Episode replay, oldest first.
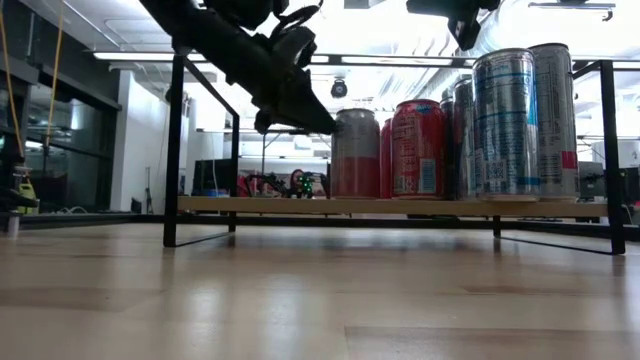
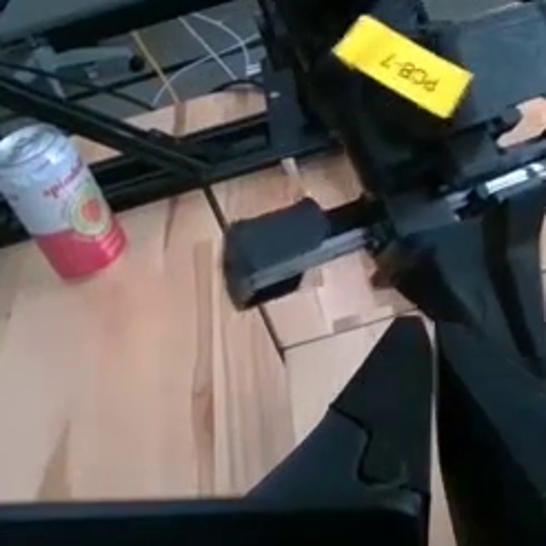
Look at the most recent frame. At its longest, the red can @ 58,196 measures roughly thirteen centimetres.
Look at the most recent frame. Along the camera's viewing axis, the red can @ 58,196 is fifty-six centimetres out.
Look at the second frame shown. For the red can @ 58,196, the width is six centimetres.
